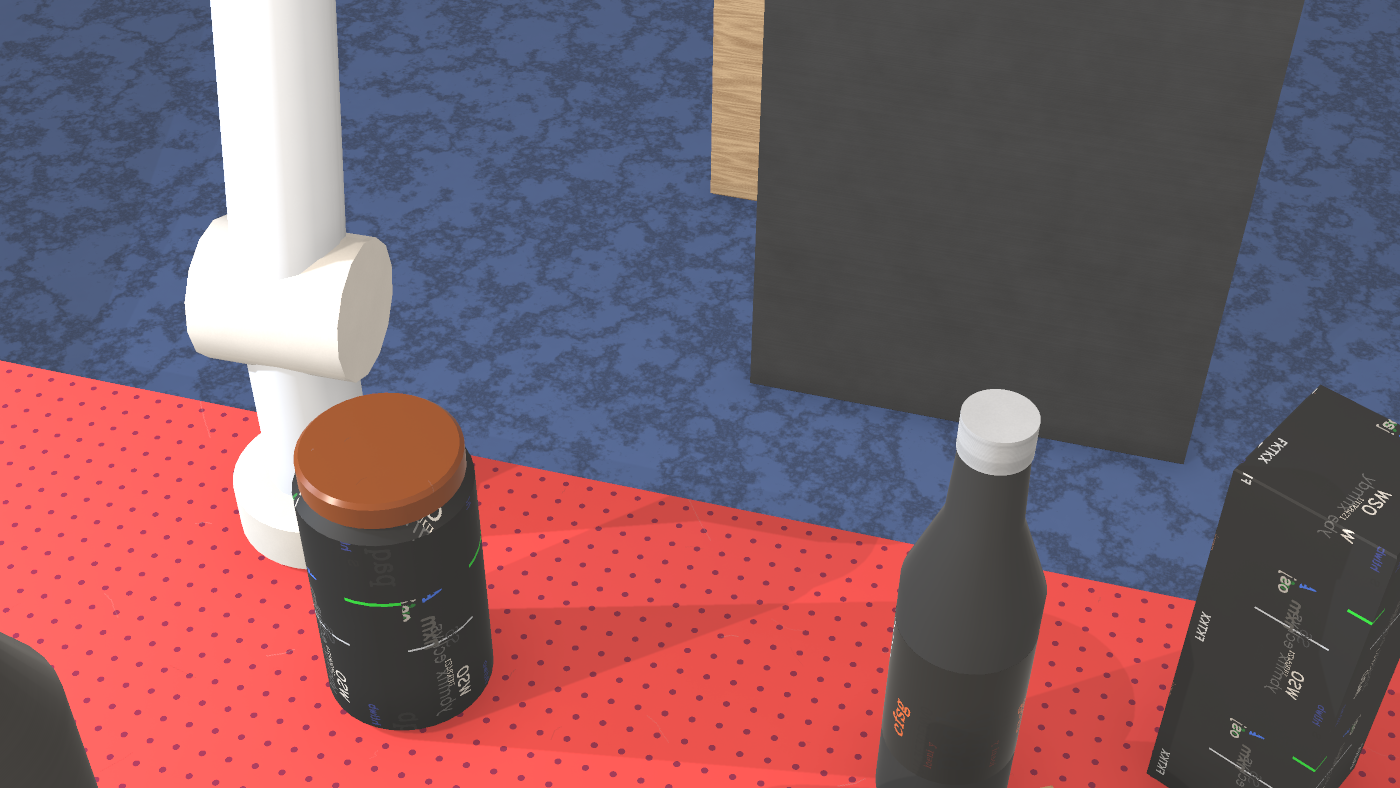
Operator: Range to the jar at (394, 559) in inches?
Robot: ~30.8 inches
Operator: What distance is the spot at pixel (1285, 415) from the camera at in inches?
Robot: ~91.7 inches
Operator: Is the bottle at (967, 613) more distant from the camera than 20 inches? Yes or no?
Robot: yes
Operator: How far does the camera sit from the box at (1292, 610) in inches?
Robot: ~29.0 inches
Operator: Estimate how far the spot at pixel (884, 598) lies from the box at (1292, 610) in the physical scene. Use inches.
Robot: ~9.6 inches
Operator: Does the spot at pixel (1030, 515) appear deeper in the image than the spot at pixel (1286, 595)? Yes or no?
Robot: yes
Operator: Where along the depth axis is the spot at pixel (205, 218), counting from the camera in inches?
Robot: ~102.8 inches
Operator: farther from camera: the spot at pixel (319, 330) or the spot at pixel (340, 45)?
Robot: the spot at pixel (340, 45)
